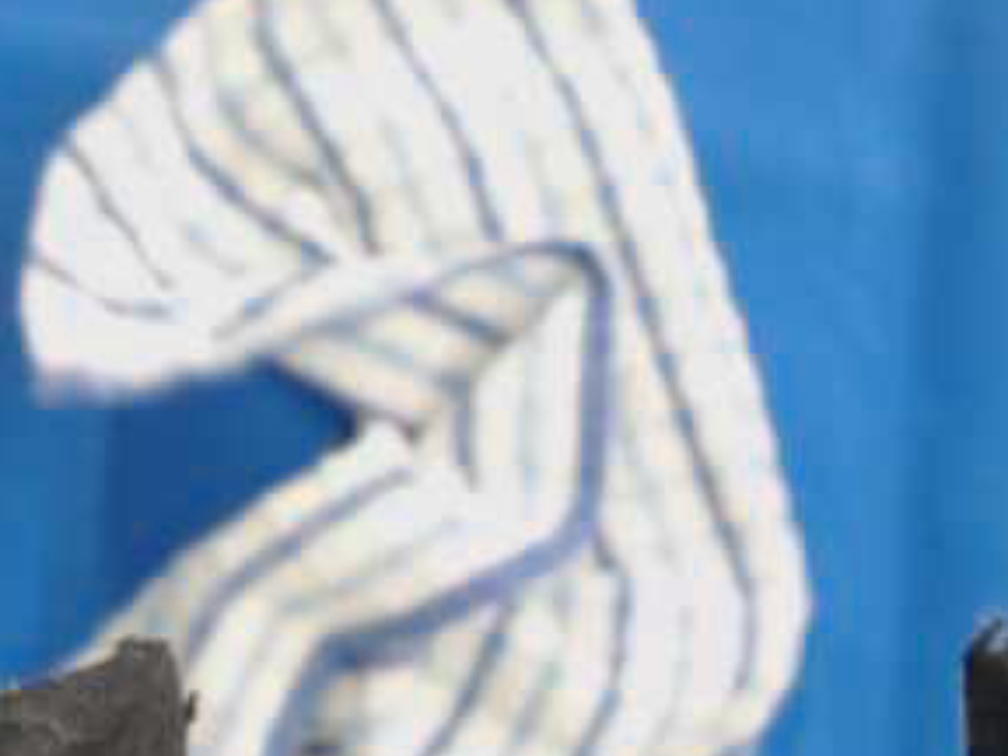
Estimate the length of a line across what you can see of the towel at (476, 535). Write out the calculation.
True size ≈ 12.9 cm
Edges: (173, 561), (790, 509)
Size in the image = √((790 - 173)² + (561 - 509)²) = 619 px
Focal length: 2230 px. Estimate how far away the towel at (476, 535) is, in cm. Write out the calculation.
Distance from the camera = focal length × true size / size in the image = 2230 × 12.9 / 619 = 46.5 cm
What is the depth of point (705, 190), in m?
0.515
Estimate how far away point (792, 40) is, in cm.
52.7
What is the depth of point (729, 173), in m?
0.517
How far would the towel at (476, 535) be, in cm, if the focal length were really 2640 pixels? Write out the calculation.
Distance from the camera = focal length × true size / size in the image = 2640 × 12.9 / 619 = 55.0 cm
